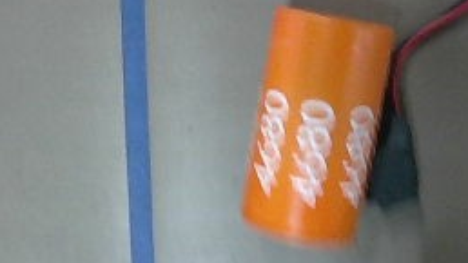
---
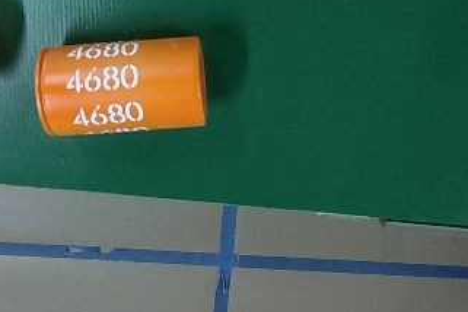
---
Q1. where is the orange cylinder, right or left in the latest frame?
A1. left

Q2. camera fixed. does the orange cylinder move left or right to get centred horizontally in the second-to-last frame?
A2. left

